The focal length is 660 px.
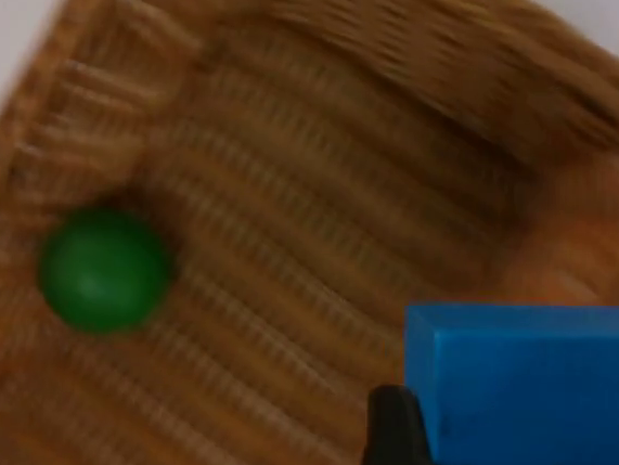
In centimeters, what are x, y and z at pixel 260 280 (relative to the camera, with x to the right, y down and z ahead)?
(-1.8, 1.8, 24.7)

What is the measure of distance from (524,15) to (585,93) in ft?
0.091

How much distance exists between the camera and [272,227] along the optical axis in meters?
0.247

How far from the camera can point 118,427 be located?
0.251 m

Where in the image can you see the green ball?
(104,271)

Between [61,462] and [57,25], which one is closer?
[57,25]

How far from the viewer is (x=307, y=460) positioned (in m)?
0.245

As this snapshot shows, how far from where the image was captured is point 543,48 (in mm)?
188

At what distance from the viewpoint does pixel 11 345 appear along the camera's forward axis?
244 millimetres

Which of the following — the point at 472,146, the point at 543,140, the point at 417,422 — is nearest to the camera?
the point at 417,422

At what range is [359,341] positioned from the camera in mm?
244

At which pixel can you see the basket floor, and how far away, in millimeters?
(316, 247), 246 millimeters

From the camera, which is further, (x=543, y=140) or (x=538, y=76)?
(x=543, y=140)

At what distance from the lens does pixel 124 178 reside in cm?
24.5

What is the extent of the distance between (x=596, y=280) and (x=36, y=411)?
0.206 metres

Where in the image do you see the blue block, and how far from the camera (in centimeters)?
(532, 399), 10.1 centimeters

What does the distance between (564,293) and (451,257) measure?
45 mm

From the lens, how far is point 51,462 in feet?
0.830

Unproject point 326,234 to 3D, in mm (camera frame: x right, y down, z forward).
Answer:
(6, 1, 245)

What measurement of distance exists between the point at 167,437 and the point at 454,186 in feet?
0.468
